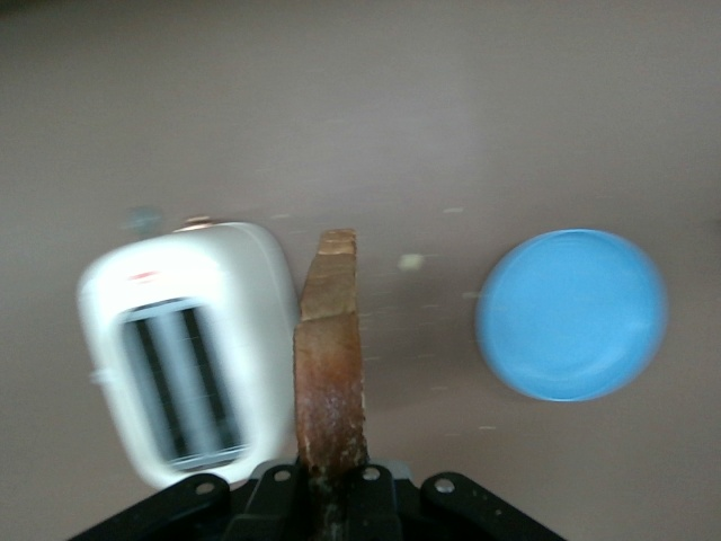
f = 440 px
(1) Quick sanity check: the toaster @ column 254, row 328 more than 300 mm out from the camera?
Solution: yes
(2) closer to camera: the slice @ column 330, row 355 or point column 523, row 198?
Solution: The slice @ column 330, row 355 is closer.
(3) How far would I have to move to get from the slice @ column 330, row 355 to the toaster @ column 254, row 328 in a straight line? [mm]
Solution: Looks like 267 mm.
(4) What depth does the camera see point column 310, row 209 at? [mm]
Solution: 498 mm or so.
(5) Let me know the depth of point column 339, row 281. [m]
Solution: Somewhere near 0.147 m.
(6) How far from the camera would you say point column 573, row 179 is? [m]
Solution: Maybe 0.487 m.
